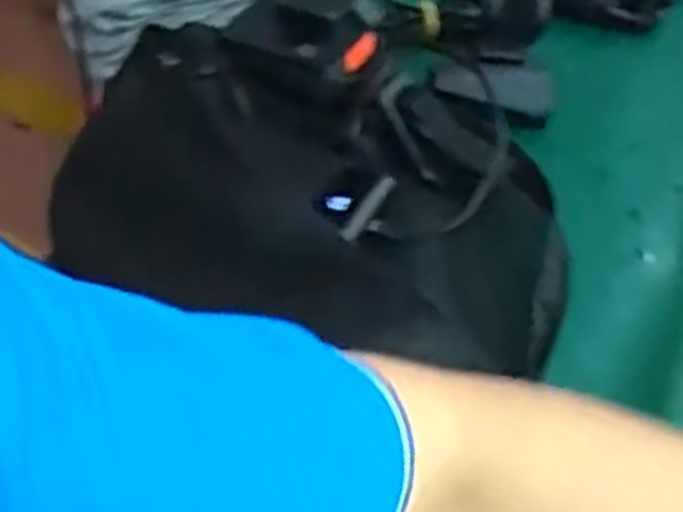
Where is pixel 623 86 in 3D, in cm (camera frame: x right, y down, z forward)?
(16.7, -10.2, 61.9)

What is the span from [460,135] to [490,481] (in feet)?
0.95

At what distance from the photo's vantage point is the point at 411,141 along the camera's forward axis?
548 mm

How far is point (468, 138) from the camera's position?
56.8 centimetres

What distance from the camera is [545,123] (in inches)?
23.26

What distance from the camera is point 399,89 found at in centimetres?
55.3

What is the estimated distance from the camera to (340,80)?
587 millimetres

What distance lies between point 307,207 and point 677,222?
0.20 meters

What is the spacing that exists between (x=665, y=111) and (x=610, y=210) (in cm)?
9.9

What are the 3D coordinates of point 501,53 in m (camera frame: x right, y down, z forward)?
(0.090, -0.116, 0.586)

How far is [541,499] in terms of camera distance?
12.06 inches

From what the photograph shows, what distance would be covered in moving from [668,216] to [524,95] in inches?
4.20

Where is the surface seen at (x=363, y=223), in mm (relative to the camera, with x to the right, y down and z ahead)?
(10, -16, 507)

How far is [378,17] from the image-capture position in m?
0.60

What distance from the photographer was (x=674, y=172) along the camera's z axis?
573 millimetres

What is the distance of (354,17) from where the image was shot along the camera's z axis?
587mm
